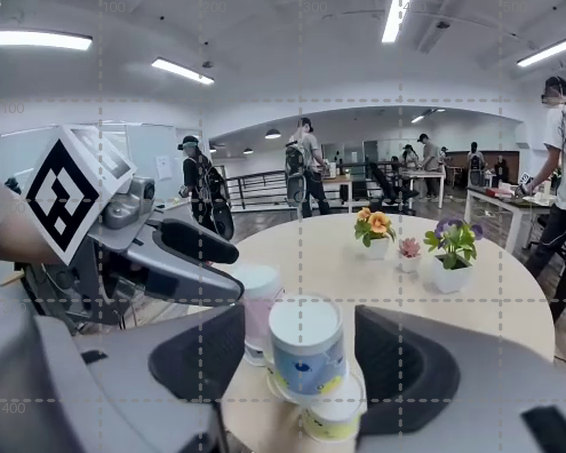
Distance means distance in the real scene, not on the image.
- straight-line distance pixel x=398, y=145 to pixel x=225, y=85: 4.69 m.
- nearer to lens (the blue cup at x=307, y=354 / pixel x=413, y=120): The blue cup at x=307, y=354.
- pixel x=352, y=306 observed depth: 0.31 m.
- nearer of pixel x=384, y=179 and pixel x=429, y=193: Pixel x=384, y=179.
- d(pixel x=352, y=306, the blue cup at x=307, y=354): 0.29 m.
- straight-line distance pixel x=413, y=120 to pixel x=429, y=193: 2.13 m.
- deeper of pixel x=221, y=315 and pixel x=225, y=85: Pixel x=225, y=85.
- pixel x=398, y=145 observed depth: 3.87 m.
